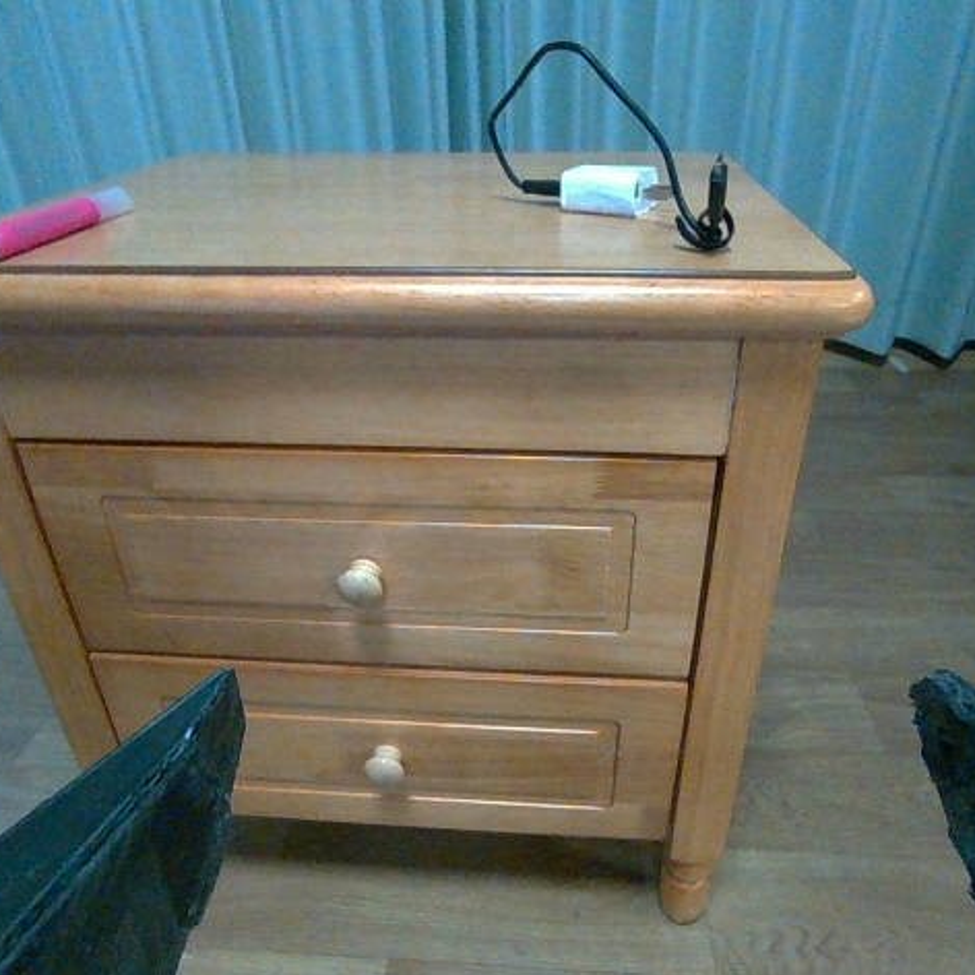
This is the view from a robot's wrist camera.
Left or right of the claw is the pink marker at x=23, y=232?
It's left for the pink marker at x=23, y=232.
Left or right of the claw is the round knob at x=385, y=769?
It's left for the round knob at x=385, y=769.
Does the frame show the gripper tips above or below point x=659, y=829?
In the frame, the gripper tips are above point x=659, y=829.
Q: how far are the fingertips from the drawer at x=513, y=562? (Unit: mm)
Around 343 millimetres, I'd say.
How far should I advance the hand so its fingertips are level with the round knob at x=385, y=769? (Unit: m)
Around 0.286 metres to go.
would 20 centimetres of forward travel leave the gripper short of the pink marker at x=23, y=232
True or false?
true
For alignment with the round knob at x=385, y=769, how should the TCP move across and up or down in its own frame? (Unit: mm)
The gripper should go 80 millimetres left and 330 millimetres down.
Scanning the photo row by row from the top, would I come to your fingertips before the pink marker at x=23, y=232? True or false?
False.
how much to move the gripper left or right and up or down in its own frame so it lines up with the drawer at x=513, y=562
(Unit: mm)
To line the gripper up with the drawer at x=513, y=562 in its own frame, it should move 1 millimetre left and 179 millimetres down.
